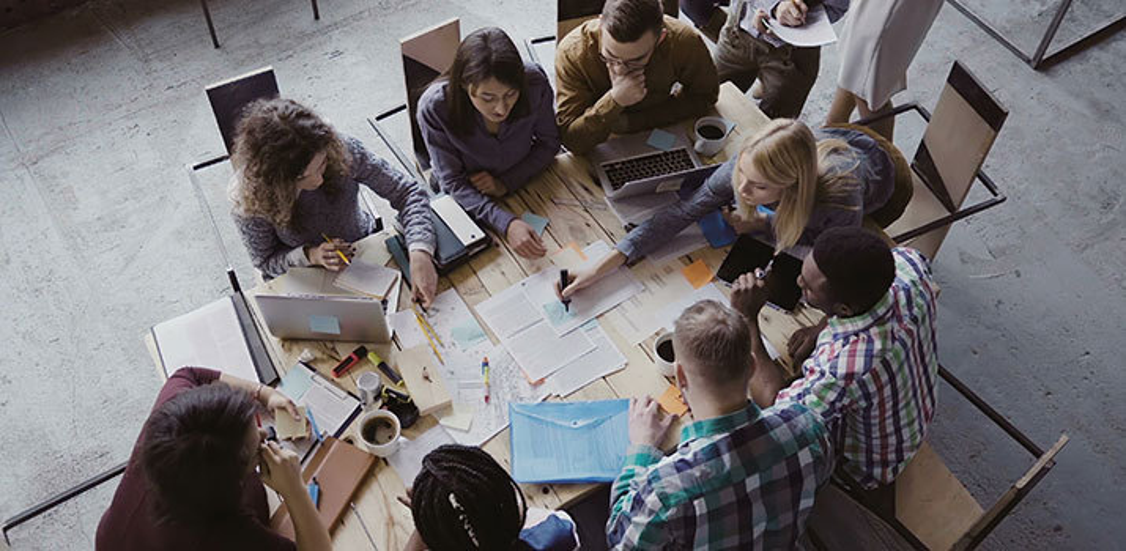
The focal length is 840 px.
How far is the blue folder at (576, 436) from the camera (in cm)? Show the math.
Edges: (509, 441), (628, 441)
Actual span: about 30.9 cm
Span in the image = 628 - 509 = 119 px
Depth = focal length * actual span / span in the image = 840 * 30.9 / 119 = 218.1 cm
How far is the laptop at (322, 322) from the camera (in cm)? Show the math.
Edges: (261, 315), (387, 322)
Actual span: about 33.8 cm
Span in the image = sqrt((387 - 261)^2 + (322 - 315)^2) = 126 px
Depth = focal length * actual span / span in the image = 840 * 33.8 / 126 = 225.3 cm
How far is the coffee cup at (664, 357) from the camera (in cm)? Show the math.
Edges: (662, 333), (666, 378)
Actual span: about 12.4 cm
Span in the image = sqrt((666 - 662)^2 + (378 - 333)^2) = 45 px
Depth = focal length * actual span / span in the image = 840 * 12.4 / 45 = 231.5 cm
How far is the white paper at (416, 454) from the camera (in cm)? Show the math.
Edges: (396, 475), (445, 428)
Actual span: about 17.1 cm
Span in the image = sqrt((445 - 396)^2 + (475 - 428)^2) = 68 px
Depth = focal length * actual span / span in the image = 840 * 17.1 / 68 = 211.2 cm
